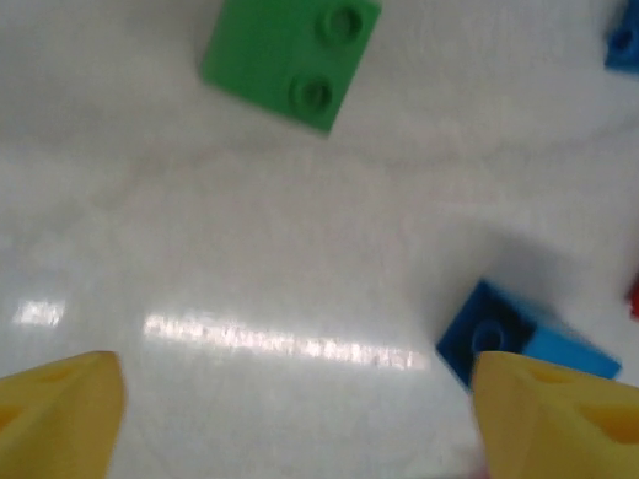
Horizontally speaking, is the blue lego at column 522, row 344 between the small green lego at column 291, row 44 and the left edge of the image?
No.
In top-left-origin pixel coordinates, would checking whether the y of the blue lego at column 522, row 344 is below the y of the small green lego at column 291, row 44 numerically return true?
No.
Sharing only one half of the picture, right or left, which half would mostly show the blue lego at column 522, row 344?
Right.
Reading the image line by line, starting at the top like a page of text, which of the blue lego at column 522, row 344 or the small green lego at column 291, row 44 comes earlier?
The small green lego.
